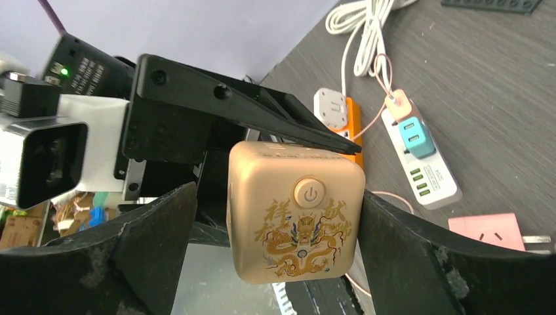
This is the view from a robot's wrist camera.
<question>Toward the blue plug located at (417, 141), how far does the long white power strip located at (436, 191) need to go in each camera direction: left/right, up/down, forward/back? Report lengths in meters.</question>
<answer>left by 0.029, up by 0.062, back by 0.010</answer>
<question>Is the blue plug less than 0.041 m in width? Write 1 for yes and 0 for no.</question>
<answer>1</answer>
